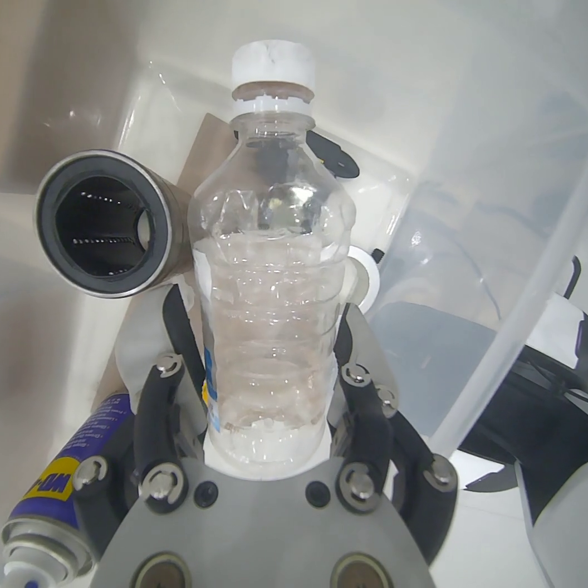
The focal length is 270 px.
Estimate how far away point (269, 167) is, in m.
0.080
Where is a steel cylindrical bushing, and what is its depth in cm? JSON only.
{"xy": [106, 222], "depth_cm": 11.0}
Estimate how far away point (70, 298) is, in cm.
15.8
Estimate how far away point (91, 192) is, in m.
0.095
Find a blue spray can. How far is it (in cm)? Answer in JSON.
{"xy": [61, 479], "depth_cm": 11.8}
